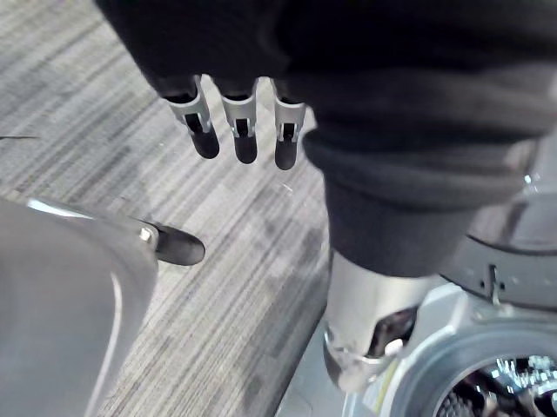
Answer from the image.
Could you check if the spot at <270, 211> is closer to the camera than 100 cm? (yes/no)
Yes

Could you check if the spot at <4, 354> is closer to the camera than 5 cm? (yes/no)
No

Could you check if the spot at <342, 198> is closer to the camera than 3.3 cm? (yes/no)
No

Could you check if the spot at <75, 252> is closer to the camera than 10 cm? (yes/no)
No

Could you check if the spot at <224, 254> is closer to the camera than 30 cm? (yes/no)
No

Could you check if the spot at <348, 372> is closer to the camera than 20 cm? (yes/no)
Yes

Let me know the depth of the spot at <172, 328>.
Around 51 cm

